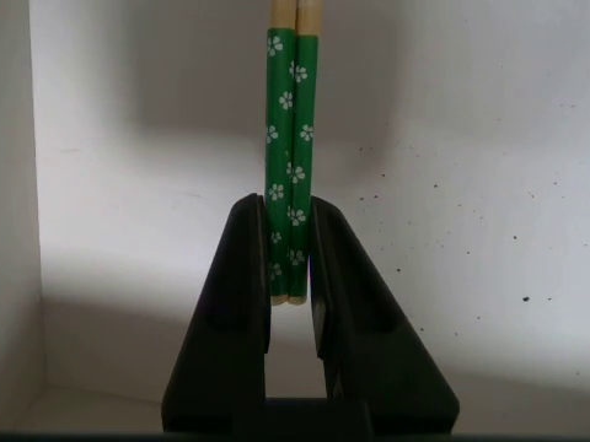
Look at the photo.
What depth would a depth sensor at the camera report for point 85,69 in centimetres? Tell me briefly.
The camera is 14.0 cm from point 85,69.
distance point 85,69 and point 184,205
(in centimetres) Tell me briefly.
My estimate is 6.3 cm.
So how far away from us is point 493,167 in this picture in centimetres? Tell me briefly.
Around 16.5 cm.
